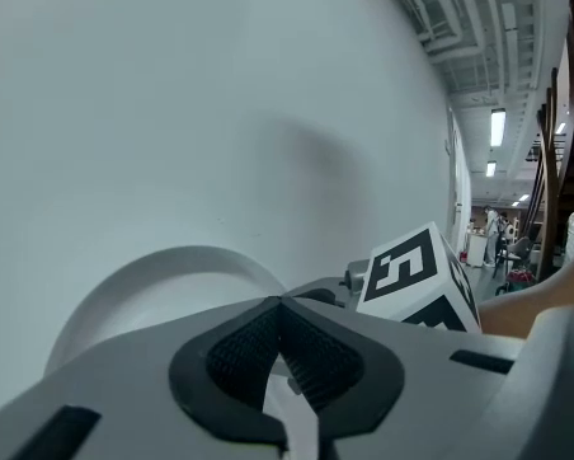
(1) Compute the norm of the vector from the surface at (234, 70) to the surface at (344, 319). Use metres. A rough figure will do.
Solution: Best guess: 0.35 m.
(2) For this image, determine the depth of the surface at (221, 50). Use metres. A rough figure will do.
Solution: It's about 0.22 m away.
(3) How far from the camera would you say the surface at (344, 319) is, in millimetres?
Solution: 86 mm, roughly.
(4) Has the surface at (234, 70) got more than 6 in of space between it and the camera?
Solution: yes
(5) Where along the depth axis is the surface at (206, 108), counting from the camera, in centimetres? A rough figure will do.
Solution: I'd estimate 23 cm.
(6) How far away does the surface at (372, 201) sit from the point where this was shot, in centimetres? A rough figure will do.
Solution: Its depth is about 54 cm.
